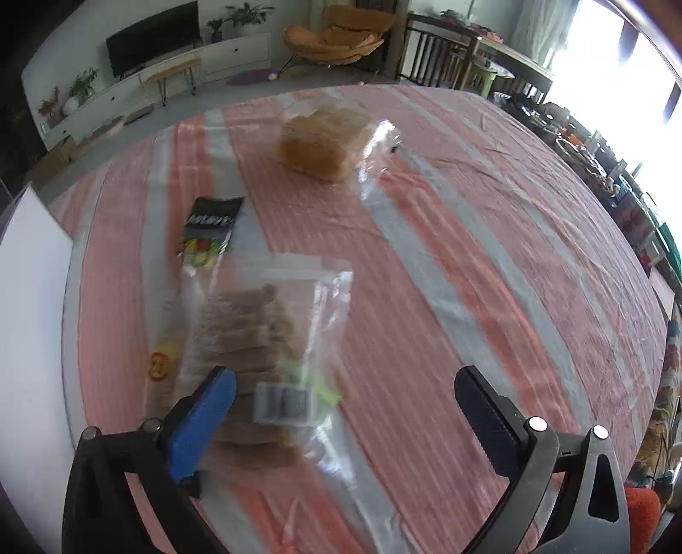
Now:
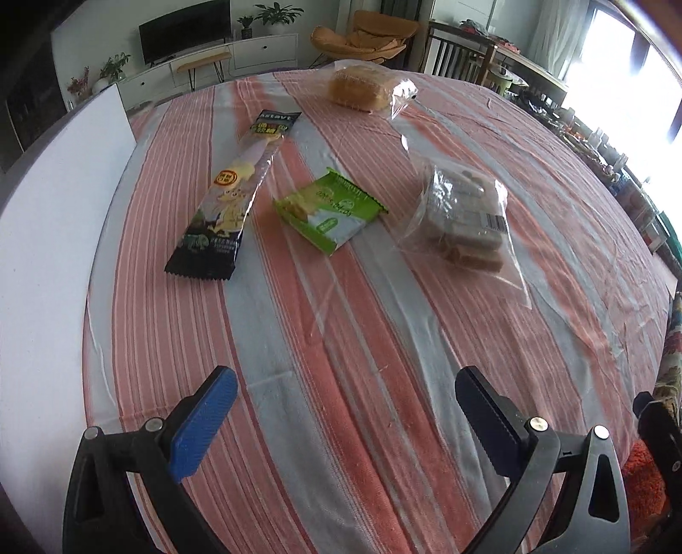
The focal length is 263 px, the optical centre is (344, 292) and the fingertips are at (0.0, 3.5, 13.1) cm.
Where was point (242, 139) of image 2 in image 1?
[172, 262]
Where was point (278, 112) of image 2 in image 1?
[215, 203]
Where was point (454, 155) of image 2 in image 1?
[445, 251]
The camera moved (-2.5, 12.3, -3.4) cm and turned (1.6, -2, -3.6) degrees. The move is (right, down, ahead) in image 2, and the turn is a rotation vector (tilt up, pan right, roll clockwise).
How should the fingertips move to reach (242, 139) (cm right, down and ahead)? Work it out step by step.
Match in image 1: (172, 262)
Lens distortion: too large to triangulate
Depth: about 21.6 cm
Right of the camera: about -10.2 cm
Down from the camera: about -15.4 cm
From the fingertips = (right, down, depth) - fingertips = (-10.2, -15.4, 21.6) - (0.0, 3.5, 13.1) = (-10.2, -18.9, 8.5) cm
Between the fingers? no
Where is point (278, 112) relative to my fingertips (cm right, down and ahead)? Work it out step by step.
Match in image 1: (215, 203)
Lens distortion: too large to triangulate
Depth: about 23.5 cm
Right of the camera: about -7.3 cm
Down from the camera: about -20.0 cm
From the fingertips = (right, down, depth) - fingertips = (-7.3, -20.0, 23.5) - (0.0, 3.5, 13.1) = (-7.3, -23.5, 10.4) cm
Between the fingers? no
